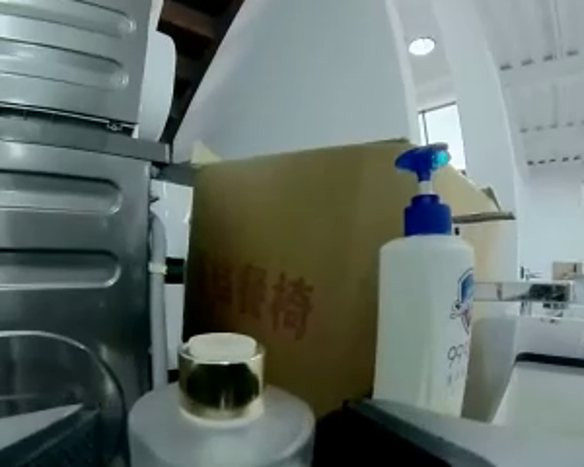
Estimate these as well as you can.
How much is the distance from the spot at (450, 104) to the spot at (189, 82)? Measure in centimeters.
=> I get 661.9 centimeters.
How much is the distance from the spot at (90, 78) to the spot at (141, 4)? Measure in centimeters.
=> I get 16.9 centimeters.
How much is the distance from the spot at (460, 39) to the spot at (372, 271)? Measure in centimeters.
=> I get 191.7 centimeters.
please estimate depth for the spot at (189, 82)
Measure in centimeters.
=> That's 163.9 centimeters.
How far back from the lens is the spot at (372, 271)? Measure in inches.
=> 14.3 inches or so.
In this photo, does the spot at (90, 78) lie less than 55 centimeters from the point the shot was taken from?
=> Yes
